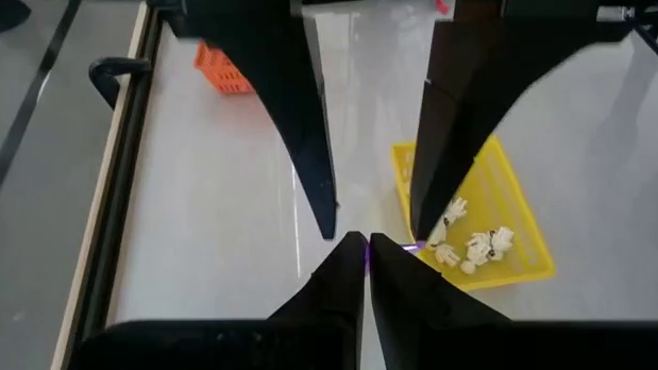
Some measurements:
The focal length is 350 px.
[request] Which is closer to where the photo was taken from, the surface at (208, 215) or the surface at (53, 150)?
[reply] the surface at (208, 215)
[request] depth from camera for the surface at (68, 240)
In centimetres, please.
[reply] 128.9 cm
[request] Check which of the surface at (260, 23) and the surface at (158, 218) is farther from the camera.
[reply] the surface at (158, 218)
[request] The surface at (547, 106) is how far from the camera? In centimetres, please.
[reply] 43.9 cm
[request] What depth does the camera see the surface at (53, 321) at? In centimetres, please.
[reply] 113.1 cm
